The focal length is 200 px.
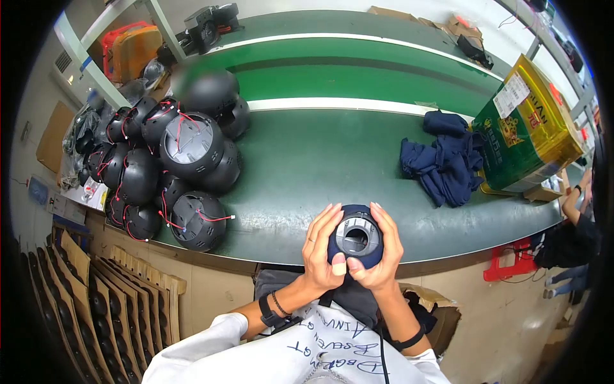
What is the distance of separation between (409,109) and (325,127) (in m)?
0.266

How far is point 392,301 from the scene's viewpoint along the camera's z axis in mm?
297

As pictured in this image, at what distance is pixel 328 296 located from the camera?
46.7 cm

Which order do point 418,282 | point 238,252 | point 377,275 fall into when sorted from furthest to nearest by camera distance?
point 418,282 > point 238,252 > point 377,275

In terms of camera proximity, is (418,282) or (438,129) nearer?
(438,129)

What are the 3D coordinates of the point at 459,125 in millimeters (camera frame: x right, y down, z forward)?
(408, -160, 400)

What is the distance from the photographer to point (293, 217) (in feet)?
1.366

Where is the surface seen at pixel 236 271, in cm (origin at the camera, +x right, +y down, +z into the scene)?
(-47.4, 56.4, 113.0)

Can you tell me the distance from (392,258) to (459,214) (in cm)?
27.6

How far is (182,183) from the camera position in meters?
0.367

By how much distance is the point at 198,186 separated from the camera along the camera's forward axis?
38.3cm

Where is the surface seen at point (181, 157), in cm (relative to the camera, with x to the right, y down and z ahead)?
(-23.2, -4.9, 30.0)

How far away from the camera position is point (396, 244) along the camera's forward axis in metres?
0.287

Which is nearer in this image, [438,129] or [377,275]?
[377,275]

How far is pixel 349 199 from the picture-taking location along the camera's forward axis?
0.423 m

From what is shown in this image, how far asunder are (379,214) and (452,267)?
1.455m

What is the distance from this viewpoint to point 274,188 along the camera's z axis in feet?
1.453

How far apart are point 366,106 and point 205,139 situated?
42.8cm

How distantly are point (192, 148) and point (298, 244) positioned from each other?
286mm

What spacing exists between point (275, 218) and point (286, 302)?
0.180 m

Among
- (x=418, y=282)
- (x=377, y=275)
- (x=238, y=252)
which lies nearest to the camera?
(x=377, y=275)

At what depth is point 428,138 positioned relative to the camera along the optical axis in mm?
461
